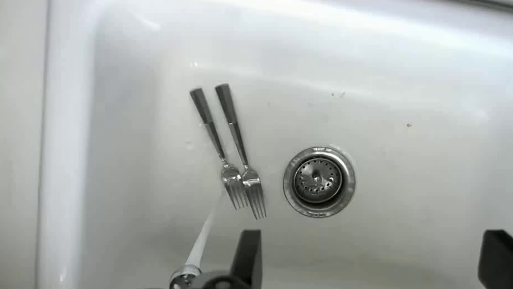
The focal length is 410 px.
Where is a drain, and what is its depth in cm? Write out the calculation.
Pixel: (317, 181)
Endpoints: (283, 182), (355, 182)
Size in the image = 355 - 283 = 72 px
Real size ≈ 11.4 cm
Distance from the camera = focal length · real size / size in the image = 410 · 11.4 / 72 = 64.9 cm
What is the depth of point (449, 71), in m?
0.583
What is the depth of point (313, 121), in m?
0.622
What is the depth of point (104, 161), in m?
0.476
